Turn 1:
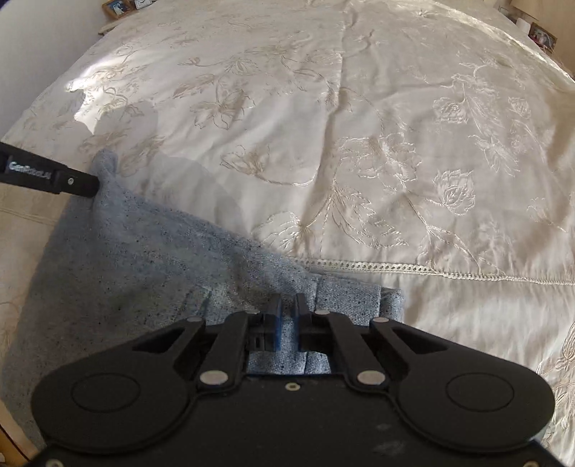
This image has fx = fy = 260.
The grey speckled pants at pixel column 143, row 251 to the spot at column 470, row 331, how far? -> 25.5 cm
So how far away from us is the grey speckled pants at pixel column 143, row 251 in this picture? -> 17.4 cm
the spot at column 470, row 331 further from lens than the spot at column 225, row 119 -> no
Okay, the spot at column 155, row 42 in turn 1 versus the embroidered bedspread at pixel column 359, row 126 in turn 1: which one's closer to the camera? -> the embroidered bedspread at pixel column 359, row 126 in turn 1
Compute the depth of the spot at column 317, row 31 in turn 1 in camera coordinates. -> 39.0 cm
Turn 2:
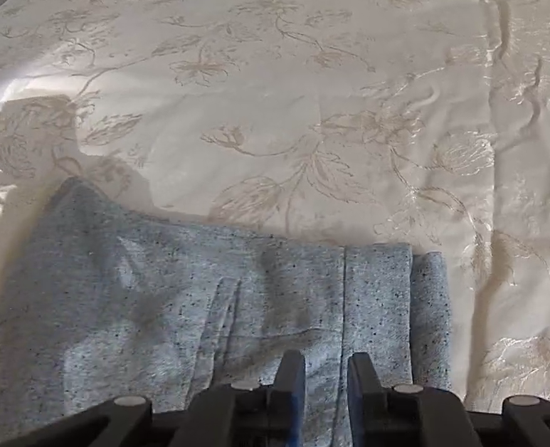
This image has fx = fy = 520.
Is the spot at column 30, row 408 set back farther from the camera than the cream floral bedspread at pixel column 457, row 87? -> no
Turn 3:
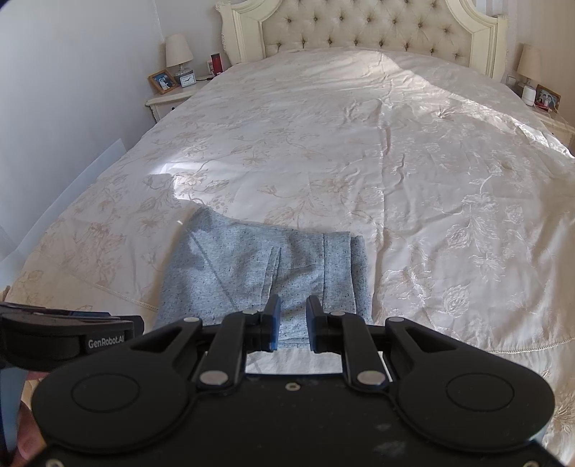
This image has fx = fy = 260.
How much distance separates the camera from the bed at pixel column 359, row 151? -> 64.5 cm
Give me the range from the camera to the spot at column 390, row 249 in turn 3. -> 43.5 cm
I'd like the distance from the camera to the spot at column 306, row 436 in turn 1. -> 4.0 cm
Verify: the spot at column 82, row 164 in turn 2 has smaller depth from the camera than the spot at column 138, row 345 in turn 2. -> no
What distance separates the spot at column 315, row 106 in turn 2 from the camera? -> 50.3 cm
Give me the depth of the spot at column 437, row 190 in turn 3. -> 51.9 cm
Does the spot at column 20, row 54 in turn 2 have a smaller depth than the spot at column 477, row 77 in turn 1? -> no
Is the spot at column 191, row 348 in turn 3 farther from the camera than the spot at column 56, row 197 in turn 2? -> no
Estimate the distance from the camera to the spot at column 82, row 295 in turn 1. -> 16.5 cm
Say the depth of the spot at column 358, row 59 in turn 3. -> 117.1 cm
